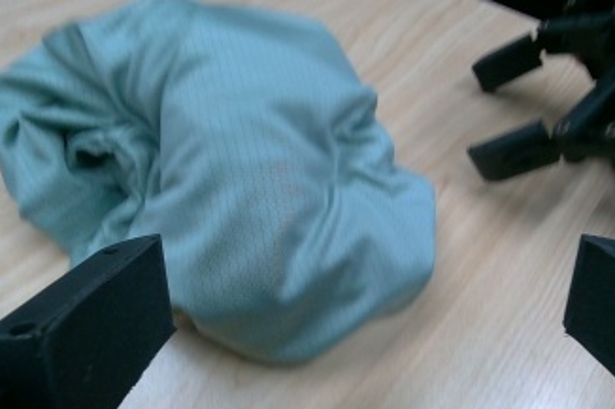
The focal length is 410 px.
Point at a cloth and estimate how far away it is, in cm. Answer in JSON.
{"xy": [238, 178], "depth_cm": 14.3}
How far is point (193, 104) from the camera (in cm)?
14.9
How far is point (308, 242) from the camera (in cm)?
14.8
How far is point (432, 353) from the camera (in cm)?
17.0
